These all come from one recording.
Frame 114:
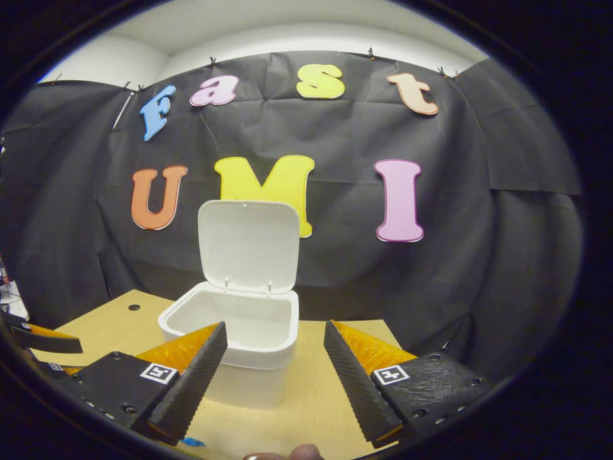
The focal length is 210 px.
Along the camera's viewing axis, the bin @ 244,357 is twenty centimetres out.
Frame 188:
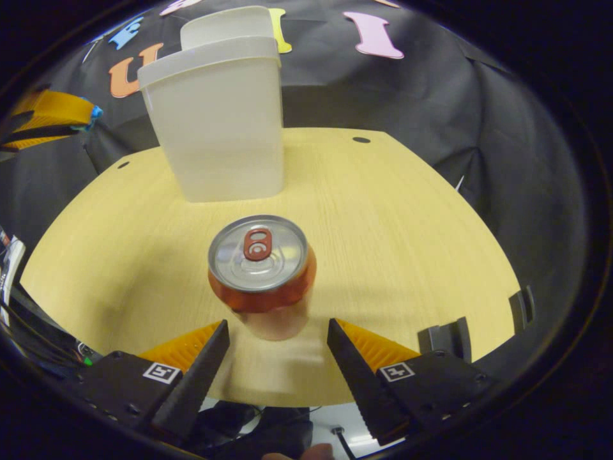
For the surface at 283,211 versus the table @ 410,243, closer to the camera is the table @ 410,243.
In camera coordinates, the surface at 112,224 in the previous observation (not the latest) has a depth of sixty-five centimetres.
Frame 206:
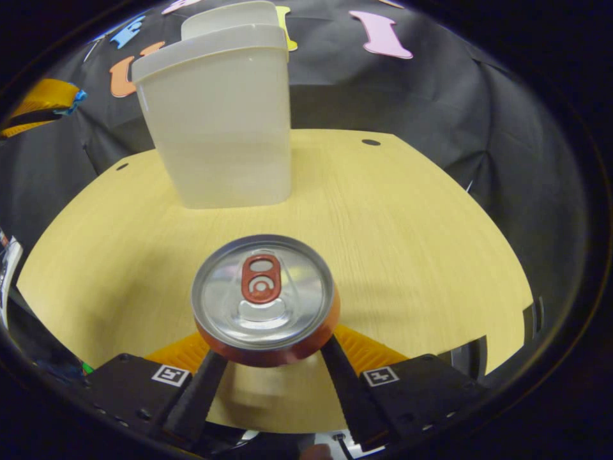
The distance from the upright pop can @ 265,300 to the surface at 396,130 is seventy-six centimetres.
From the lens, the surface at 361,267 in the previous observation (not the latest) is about twenty-three centimetres away.
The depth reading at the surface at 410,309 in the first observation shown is sixty-six centimetres.
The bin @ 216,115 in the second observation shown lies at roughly twenty centimetres from the camera.
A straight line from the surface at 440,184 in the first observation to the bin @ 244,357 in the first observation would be seventy-seven centimetres long.
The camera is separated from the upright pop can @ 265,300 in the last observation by nine centimetres.
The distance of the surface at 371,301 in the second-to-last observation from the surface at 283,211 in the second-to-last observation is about eighteen centimetres.
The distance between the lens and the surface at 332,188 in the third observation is thirty-two centimetres.
